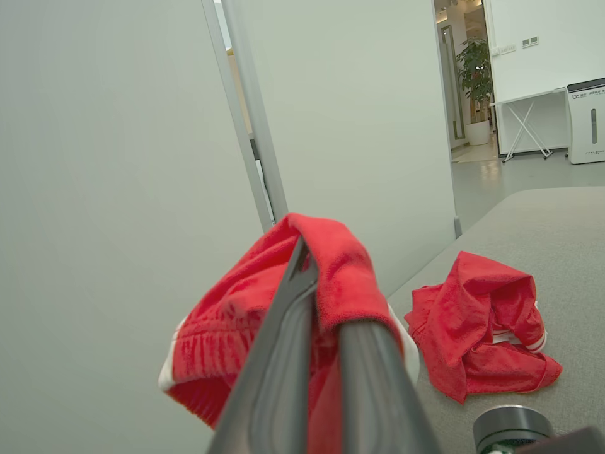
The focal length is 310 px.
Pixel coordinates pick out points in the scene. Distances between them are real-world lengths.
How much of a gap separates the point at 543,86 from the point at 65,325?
4.184 metres

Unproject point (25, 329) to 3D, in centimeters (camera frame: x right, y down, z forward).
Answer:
(-41.4, 15.3, 46.4)

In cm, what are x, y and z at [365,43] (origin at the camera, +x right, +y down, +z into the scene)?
(19.5, -57.0, 93.2)

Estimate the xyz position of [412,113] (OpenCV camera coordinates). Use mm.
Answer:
(411, -425, 1124)

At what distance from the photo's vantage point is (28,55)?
0.443 meters

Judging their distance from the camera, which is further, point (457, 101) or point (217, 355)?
point (457, 101)

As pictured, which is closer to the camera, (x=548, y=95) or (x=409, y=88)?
(x=409, y=88)

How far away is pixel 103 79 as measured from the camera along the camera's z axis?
51.0cm

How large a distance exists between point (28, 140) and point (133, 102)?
168mm

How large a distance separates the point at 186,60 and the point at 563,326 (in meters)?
0.794

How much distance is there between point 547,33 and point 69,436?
4.292m

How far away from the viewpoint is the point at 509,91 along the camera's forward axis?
3311mm

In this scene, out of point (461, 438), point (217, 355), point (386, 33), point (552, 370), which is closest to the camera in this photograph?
point (217, 355)

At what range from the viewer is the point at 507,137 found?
143.22 inches

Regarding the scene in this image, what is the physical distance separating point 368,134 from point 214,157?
52.9 centimetres

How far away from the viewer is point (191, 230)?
2.049ft

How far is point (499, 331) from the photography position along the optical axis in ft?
1.408

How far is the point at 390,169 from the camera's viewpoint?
1052mm

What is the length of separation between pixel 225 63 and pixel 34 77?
33.3 centimetres

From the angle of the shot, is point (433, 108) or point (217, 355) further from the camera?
point (433, 108)

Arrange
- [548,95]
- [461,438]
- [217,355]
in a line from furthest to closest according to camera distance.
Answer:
[548,95] > [461,438] > [217,355]

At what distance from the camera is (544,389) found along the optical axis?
37.3cm

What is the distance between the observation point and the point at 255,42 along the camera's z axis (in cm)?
69.2
